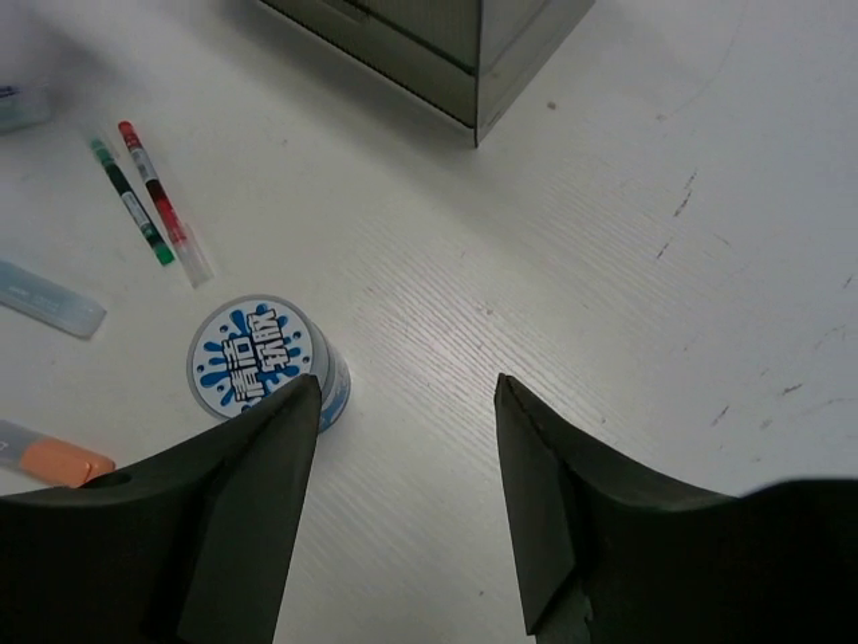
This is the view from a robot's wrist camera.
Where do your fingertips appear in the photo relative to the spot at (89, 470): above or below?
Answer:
Above.
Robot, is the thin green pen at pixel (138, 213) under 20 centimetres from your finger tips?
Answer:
Nope.
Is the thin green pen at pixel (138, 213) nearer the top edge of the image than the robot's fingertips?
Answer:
Yep.
